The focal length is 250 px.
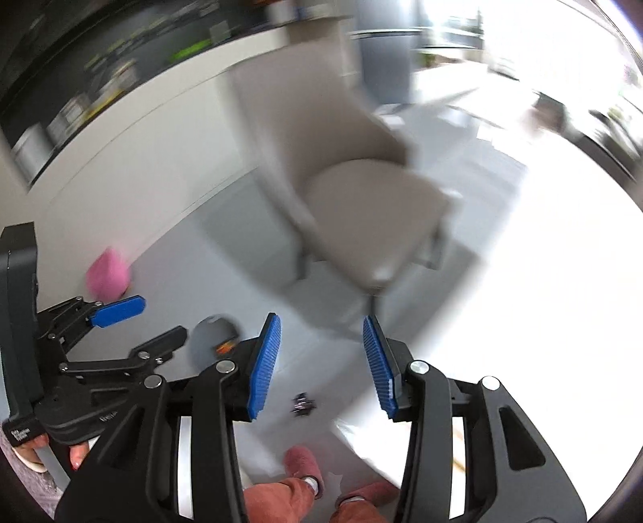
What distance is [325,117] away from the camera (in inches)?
26.15

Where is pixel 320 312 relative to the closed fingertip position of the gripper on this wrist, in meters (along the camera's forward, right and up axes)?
(0.838, -0.005, -0.177)

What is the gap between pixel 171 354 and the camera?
0.134 metres

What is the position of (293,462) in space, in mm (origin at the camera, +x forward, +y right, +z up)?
(594, -89, -659)

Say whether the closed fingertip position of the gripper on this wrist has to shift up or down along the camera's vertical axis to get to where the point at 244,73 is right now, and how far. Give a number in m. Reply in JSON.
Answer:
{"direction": "up", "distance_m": 0.481}

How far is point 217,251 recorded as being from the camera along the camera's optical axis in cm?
122.9

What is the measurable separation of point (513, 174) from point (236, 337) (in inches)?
78.74

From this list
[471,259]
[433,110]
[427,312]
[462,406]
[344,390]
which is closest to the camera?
[462,406]

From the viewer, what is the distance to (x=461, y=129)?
1.674 metres

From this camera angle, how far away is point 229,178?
1.523 meters

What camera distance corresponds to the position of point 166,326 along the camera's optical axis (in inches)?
40.18

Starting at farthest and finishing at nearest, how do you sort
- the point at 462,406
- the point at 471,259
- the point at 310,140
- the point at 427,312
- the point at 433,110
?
the point at 433,110 → the point at 471,259 → the point at 427,312 → the point at 310,140 → the point at 462,406

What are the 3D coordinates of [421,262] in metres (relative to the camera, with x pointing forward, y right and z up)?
(1.039, 0.448, -0.015)

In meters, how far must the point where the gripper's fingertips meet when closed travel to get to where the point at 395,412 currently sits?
0.069

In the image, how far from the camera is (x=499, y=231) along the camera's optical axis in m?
1.068

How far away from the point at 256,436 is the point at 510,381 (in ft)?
3.283

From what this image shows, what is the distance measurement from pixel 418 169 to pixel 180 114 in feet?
4.783

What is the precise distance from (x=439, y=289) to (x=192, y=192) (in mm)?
1499

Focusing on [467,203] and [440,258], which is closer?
[440,258]

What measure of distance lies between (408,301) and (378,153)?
0.582 metres

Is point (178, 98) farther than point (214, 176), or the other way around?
point (214, 176)

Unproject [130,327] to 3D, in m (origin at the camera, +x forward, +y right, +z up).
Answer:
(1.041, -1.069, -0.385)

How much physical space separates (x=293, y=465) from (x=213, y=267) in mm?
974

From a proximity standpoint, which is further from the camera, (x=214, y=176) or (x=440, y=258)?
(x=214, y=176)

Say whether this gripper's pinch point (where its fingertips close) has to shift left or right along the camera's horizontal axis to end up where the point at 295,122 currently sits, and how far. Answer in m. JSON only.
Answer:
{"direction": "left", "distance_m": 0.072}

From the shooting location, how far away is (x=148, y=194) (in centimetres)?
116.7

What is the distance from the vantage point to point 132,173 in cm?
101.3
